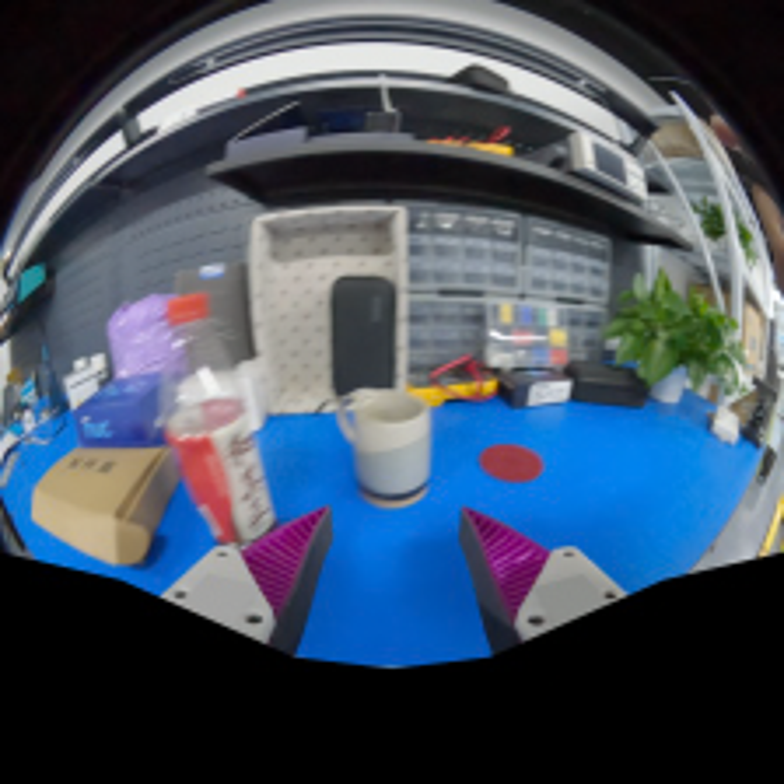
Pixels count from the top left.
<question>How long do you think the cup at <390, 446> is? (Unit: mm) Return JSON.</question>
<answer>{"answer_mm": 118}</answer>
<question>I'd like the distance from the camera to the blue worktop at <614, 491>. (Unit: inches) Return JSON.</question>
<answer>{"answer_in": 11.7}</answer>
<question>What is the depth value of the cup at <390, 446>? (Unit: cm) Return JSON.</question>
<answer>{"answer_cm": 28.4}</answer>
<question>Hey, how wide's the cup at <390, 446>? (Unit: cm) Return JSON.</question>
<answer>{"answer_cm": 7.7}</answer>
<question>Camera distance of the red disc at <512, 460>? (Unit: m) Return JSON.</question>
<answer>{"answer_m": 0.388}</answer>
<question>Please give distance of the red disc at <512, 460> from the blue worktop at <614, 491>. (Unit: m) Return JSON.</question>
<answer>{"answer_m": 0.154}</answer>
